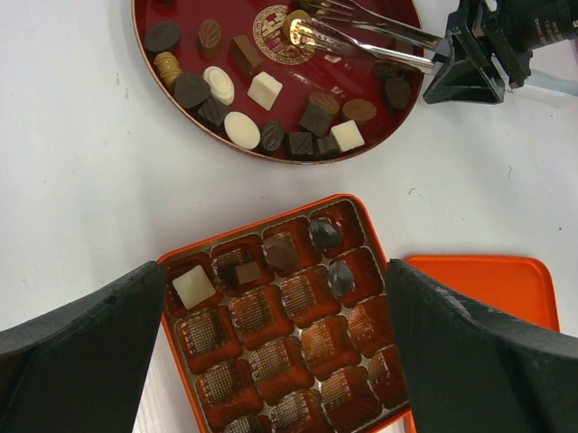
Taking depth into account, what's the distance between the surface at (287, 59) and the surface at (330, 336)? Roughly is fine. 28 centimeters.
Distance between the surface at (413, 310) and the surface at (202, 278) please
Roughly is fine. 23 centimeters.
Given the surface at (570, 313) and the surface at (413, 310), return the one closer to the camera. The surface at (413, 310).
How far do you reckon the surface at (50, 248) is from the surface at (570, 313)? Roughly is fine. 53 centimeters.
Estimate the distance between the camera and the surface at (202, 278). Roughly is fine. 32 centimeters.
